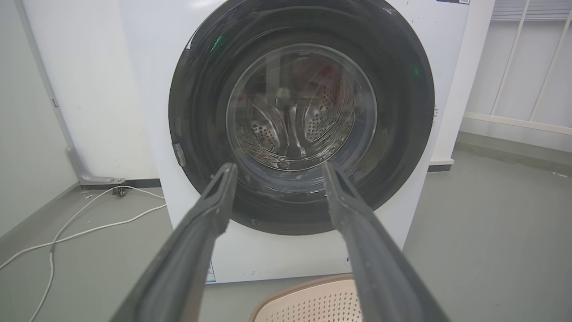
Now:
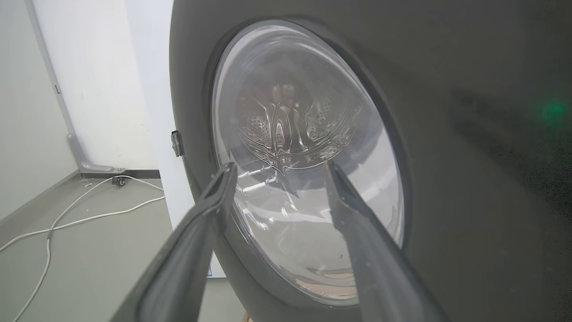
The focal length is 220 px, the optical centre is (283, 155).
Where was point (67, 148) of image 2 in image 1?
[67, 160]
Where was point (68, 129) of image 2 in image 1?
[66, 142]
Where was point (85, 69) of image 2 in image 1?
[81, 81]
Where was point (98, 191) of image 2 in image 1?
[99, 202]
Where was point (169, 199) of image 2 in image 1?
[170, 207]
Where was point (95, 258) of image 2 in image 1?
[99, 269]
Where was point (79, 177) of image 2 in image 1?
[80, 189]
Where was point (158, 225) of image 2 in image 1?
[160, 233]
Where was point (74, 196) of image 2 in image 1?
[75, 208]
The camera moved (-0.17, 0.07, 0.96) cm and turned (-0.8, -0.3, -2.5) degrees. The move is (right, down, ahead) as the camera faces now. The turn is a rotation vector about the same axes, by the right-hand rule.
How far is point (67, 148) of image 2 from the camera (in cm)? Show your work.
Match in image 1: (67, 160)
Lens distortion: too large to triangulate
Depth ~ 99.1 cm
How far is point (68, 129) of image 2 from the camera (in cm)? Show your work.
Match in image 1: (66, 142)
Lens distortion: too large to triangulate
Depth ~ 98.4 cm
